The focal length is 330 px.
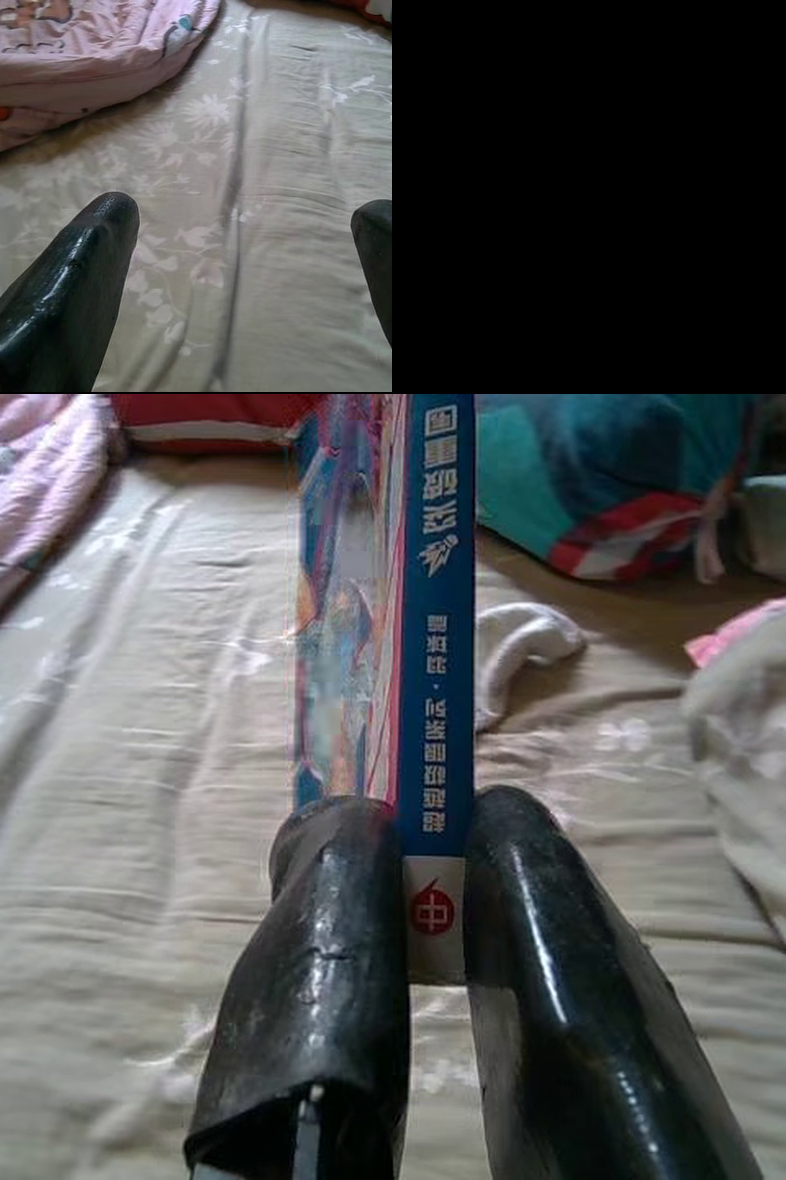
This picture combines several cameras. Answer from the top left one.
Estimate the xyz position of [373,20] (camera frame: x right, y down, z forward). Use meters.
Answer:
(0.430, -0.428, 0.762)

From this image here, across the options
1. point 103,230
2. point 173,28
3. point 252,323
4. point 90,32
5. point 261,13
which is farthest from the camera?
point 261,13

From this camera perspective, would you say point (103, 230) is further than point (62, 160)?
No

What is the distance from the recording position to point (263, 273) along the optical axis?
384 mm

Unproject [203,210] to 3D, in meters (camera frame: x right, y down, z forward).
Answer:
(0.009, 0.019, 0.444)

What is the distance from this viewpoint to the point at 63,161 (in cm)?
50.9

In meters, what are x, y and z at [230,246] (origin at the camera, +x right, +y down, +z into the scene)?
(0.043, 0.062, 0.408)

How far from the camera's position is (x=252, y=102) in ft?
1.94

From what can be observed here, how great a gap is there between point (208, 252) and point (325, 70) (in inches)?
19.14

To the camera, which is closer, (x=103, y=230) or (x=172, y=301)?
(x=103, y=230)

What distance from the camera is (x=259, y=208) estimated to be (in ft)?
1.46

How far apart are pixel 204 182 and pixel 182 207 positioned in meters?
0.05

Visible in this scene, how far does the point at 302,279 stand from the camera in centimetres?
37.7

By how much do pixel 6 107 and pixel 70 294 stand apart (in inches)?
20.77

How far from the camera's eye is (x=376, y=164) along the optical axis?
497mm

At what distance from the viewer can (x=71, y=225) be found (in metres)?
0.08

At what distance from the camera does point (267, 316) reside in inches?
13.81

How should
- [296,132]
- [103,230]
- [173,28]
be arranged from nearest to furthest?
[103,230]
[296,132]
[173,28]

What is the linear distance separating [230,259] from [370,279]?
31.0 centimetres

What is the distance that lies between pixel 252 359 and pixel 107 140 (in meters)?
0.38

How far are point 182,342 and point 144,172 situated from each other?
0.25m

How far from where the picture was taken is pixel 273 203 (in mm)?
451

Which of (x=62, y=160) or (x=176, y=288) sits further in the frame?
(x=62, y=160)
